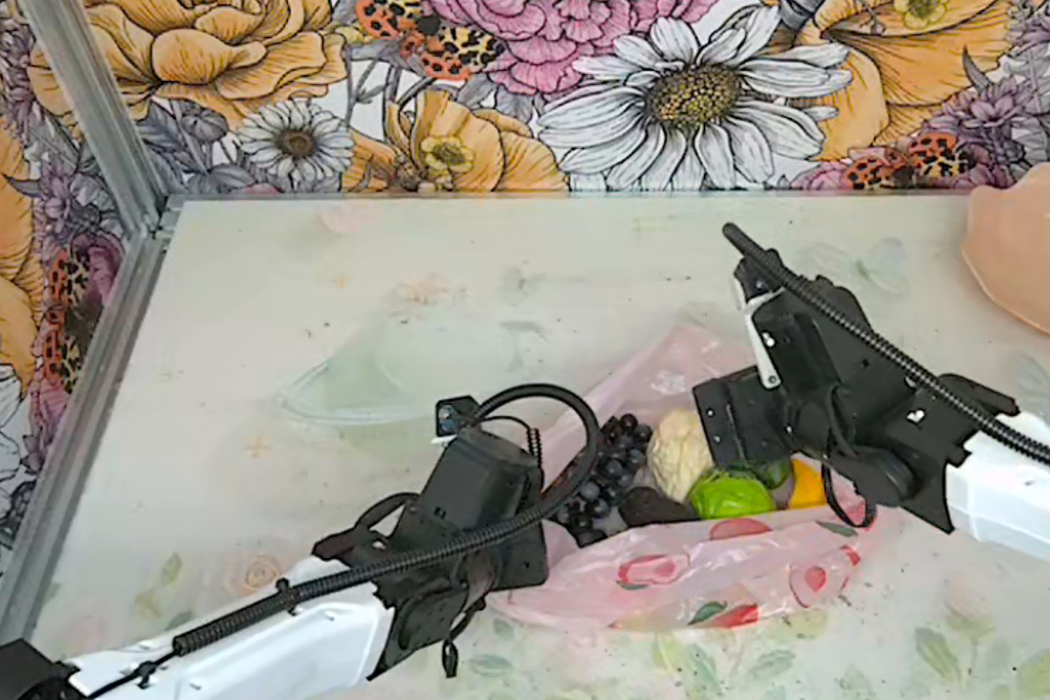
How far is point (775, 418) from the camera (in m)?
0.766
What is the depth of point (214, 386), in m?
1.076
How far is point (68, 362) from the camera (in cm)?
112.1
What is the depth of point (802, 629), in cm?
91.5
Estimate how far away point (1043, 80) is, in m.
1.163
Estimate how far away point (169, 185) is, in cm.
126.7
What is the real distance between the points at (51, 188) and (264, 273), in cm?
22.2
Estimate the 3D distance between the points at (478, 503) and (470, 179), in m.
0.639
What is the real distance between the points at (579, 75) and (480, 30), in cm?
11.6
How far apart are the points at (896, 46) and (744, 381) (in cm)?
51.7
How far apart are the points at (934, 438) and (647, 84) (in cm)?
65.3
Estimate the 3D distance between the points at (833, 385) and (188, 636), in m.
0.379
